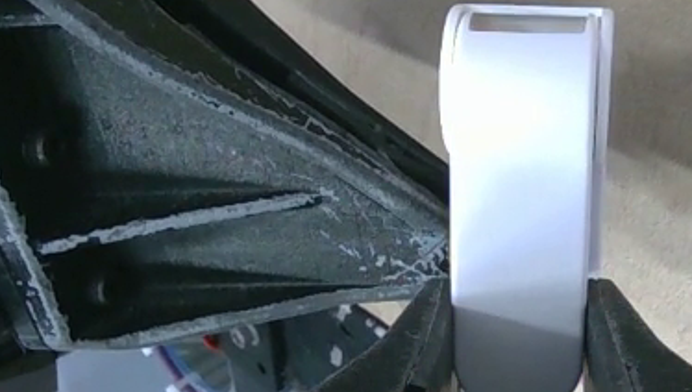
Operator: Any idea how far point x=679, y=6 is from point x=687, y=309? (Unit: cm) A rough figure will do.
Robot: 7 cm.
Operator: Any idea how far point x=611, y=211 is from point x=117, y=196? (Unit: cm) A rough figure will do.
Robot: 11 cm.
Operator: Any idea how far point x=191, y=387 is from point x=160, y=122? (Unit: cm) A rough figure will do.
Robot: 35 cm.
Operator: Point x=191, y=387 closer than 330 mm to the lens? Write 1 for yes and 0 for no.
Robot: 0
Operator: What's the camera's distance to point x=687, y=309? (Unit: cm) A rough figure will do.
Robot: 18 cm.
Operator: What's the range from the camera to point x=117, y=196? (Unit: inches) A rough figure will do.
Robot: 6 in.
